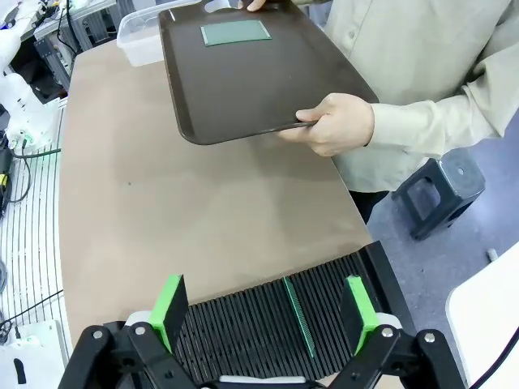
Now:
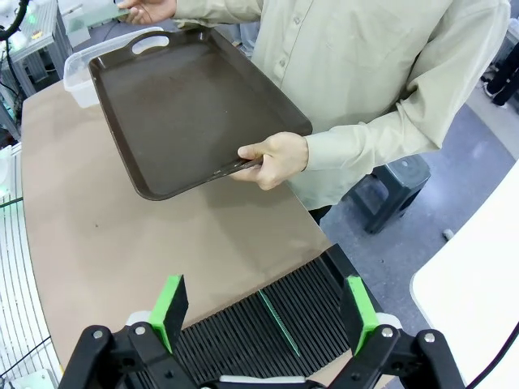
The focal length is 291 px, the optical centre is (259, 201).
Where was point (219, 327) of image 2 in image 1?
[235, 309]
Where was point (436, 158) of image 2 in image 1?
[492, 171]
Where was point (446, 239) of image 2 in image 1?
[489, 259]
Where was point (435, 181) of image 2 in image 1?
[486, 198]
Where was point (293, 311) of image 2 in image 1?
[317, 306]
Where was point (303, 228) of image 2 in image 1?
[345, 216]
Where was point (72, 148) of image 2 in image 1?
[118, 104]
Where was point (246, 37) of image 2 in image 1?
[315, 21]
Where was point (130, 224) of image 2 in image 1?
[163, 186]
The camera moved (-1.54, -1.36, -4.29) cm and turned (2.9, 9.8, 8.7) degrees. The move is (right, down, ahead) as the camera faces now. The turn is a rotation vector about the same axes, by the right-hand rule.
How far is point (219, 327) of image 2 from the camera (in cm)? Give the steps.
In image 1: (235, 309)
Lens distortion: too large to triangulate
Estimated depth ≈ 46.4 cm
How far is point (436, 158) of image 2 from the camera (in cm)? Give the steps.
In image 1: (492, 171)
Lens distortion: too large to triangulate
Estimated depth ≈ 188.3 cm
